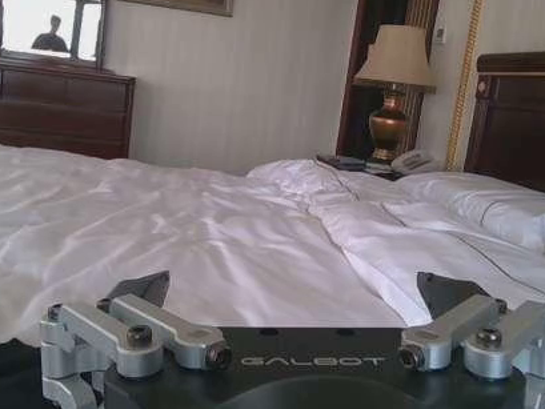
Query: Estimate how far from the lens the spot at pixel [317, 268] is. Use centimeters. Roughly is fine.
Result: The camera is 94 cm from the spot at pixel [317, 268].
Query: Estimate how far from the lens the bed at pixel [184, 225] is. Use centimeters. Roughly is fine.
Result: The camera is 112 cm from the bed at pixel [184, 225].
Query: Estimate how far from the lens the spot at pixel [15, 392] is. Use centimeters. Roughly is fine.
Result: The camera is 46 cm from the spot at pixel [15, 392].
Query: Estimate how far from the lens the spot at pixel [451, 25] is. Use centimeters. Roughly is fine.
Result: The camera is 258 cm from the spot at pixel [451, 25].
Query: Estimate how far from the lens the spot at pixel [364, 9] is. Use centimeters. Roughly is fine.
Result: The camera is 369 cm from the spot at pixel [364, 9].
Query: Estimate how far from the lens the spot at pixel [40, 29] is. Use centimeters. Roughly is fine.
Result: The camera is 332 cm from the spot at pixel [40, 29].
